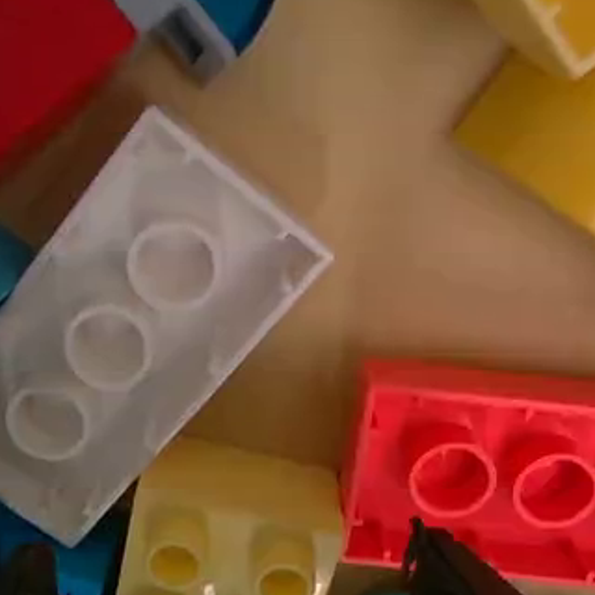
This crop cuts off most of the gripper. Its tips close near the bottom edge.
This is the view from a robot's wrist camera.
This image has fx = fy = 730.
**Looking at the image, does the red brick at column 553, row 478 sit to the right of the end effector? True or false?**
true

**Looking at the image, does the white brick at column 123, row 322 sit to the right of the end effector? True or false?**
false

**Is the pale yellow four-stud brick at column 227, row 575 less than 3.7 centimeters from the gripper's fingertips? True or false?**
true

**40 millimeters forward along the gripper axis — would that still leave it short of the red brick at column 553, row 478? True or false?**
false

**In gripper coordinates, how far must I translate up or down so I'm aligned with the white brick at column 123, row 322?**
2.4 centimeters up

